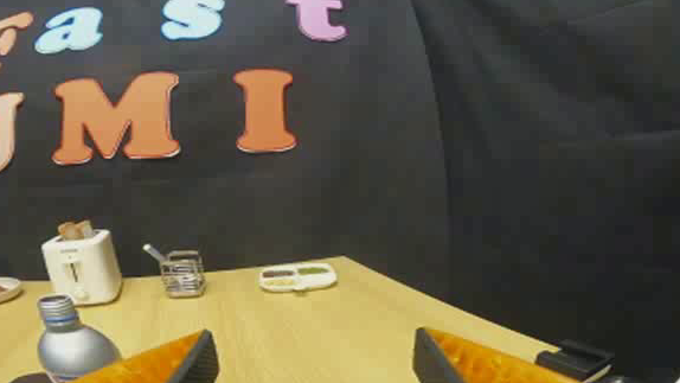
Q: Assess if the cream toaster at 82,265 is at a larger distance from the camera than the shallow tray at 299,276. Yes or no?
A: no
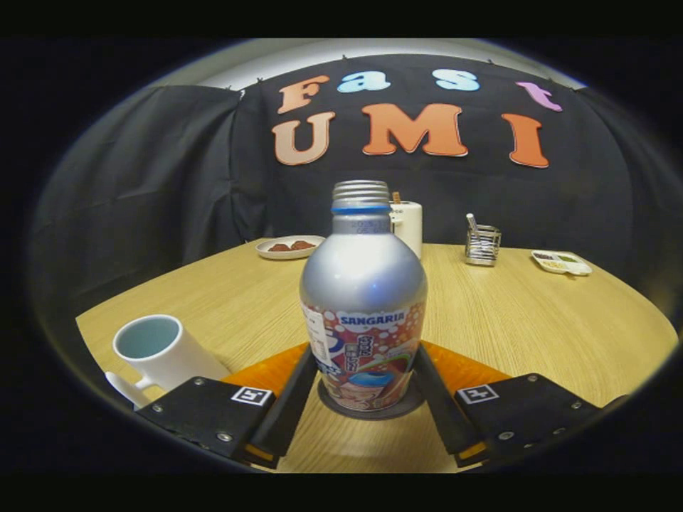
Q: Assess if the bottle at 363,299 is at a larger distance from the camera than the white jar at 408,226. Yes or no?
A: no
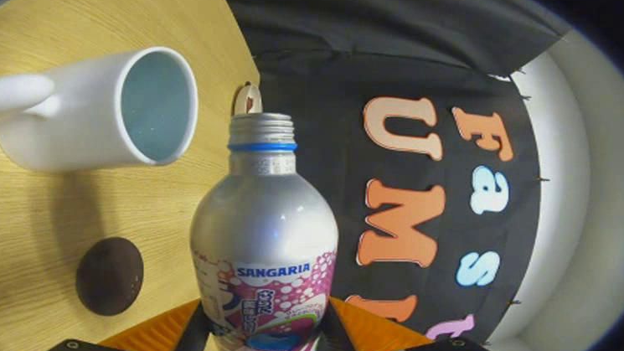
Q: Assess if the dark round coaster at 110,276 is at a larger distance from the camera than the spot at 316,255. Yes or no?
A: yes
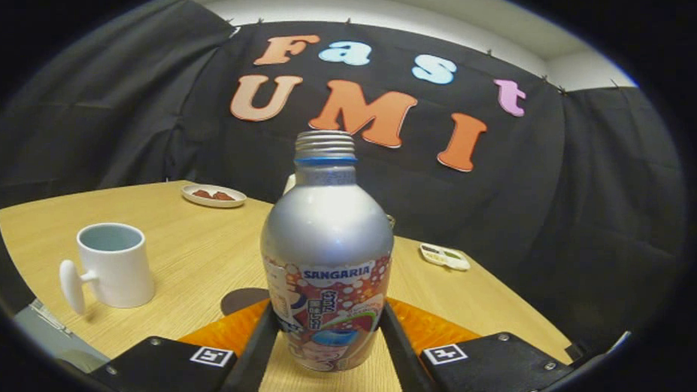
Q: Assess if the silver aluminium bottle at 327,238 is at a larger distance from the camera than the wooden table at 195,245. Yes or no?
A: no
